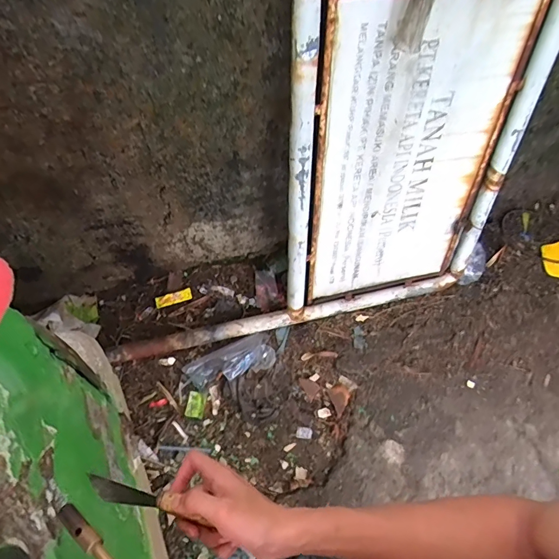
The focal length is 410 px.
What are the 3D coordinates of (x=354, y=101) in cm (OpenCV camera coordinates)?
(17.5, -41.6, 96.6)

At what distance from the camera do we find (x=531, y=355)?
1386 millimetres

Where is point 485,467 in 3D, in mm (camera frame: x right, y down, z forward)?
(644, 587, 1297)

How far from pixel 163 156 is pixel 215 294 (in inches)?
21.44

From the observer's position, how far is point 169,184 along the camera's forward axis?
3.731ft

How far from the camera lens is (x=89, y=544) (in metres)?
0.353

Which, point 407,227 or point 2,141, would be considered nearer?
point 2,141

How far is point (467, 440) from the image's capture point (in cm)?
133.0

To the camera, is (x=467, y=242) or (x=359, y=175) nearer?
(x=359, y=175)

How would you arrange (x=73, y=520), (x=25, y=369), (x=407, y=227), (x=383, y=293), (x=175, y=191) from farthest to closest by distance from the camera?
(x=383, y=293), (x=407, y=227), (x=175, y=191), (x=25, y=369), (x=73, y=520)

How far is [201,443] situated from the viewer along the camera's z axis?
4.234 feet

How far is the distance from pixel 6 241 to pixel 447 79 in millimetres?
1222

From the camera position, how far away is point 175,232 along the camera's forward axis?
4.269ft

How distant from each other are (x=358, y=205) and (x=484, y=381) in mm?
768

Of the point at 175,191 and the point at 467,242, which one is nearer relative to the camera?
the point at 175,191

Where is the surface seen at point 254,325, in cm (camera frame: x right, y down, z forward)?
(-8.4, 15.5, 139.1)

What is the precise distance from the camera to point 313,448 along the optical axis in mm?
1292

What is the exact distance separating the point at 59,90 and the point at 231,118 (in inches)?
14.58

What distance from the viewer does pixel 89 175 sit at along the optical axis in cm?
104.7

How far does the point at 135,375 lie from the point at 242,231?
0.580m

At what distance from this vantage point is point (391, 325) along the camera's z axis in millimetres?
1446

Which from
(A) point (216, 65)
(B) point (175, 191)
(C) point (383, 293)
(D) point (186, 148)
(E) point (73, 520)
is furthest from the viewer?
(C) point (383, 293)

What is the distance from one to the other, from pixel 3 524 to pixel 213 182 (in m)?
0.956
